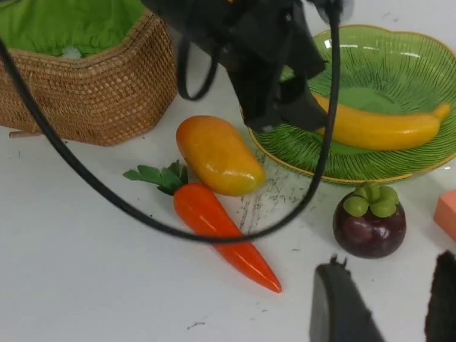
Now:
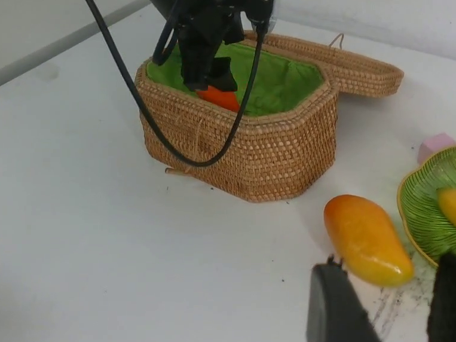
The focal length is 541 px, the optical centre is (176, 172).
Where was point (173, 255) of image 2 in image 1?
[38, 220]
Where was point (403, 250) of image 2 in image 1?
[252, 156]
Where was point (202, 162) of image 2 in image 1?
[46, 118]
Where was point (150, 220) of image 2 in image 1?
[8, 190]
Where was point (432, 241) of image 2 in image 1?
[279, 141]
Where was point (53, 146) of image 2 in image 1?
out of view
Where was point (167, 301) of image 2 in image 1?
[41, 268]
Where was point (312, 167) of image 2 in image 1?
[157, 96]
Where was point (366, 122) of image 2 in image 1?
hidden
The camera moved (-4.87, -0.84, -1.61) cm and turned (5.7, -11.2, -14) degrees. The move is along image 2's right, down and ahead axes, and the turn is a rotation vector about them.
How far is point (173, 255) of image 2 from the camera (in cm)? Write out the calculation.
Match in image 1: (38, 220)
Lens distortion: small
Without the rotation = (38, 220) rotated by (-5.7, 11.2, 14) degrees = (131, 251)
Disparity in x = 131 - 173 = -42 px
Pixels from centre = 131 - 176 = -45 px
Depth = (focal length * move right - pixels from centre * move ahead) / disparity = (541 * (-4.87) - (-45) * (-1.61)) / (-42) = (-2634.67 - 72.45) / (-42) = -2707.12 / (-42) = 64.5 cm
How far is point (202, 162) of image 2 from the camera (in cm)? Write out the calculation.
Match in image 1: (46, 118)
Lens distortion: small
Without the rotation = (46, 118) rotated by (-5.7, 11.2, 14) degrees = (164, 156)
Disparity in x = 164 - 202 = -38 px
Pixels from centre = 164 - 176 = -12 px
Depth = (focal length * move right - pixels from centre * move ahead) / disparity = (541 * (-4.87) - (-12) * (-1.61)) / (-38) = (-2634.67 - 19.32) / (-38) = -2653.99 / (-38) = 69.8 cm
